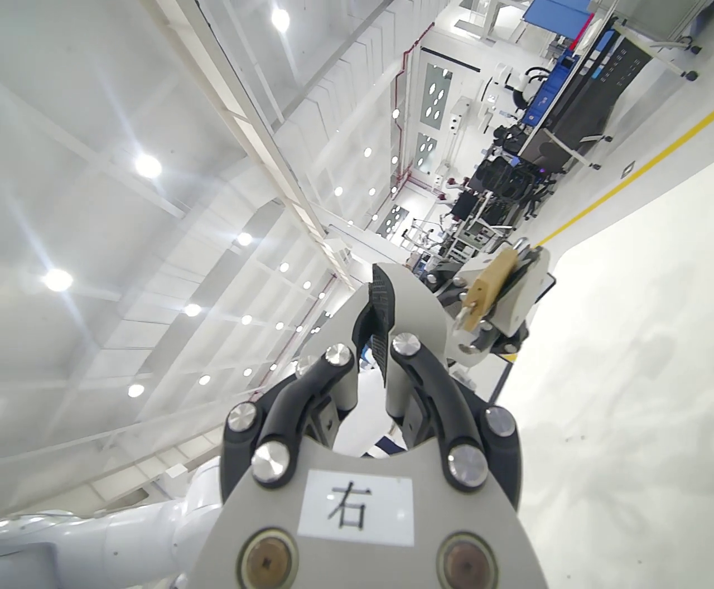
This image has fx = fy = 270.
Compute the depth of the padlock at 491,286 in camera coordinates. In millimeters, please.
143mm
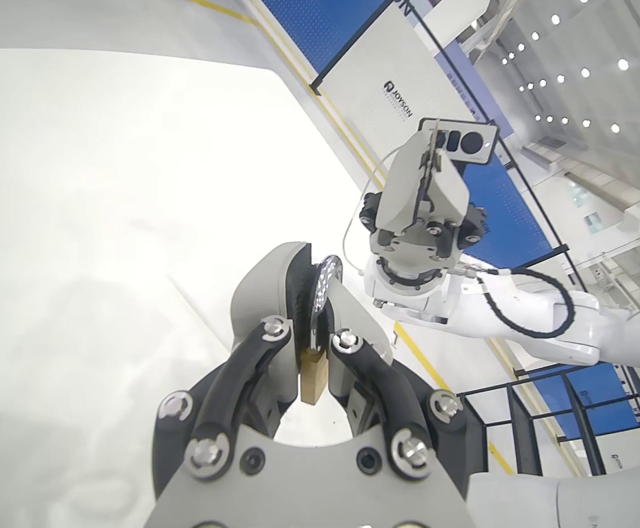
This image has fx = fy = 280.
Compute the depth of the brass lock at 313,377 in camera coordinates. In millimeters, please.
118mm
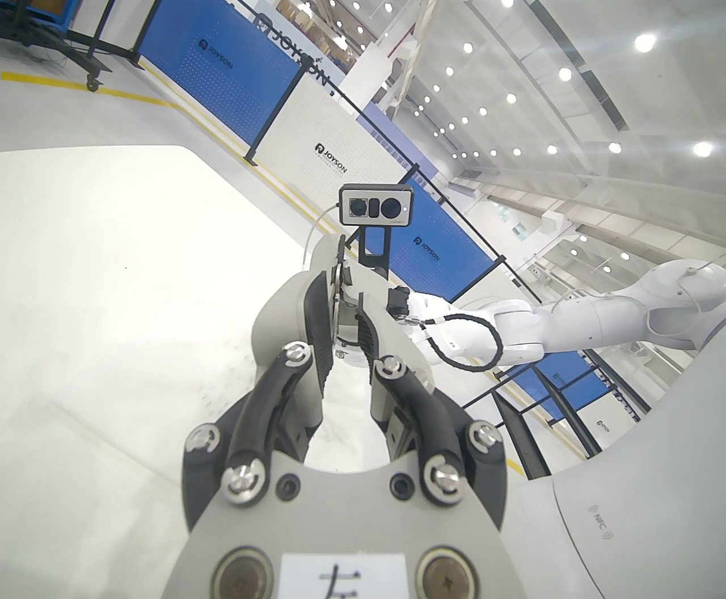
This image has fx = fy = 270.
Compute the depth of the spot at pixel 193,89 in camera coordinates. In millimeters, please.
2459mm
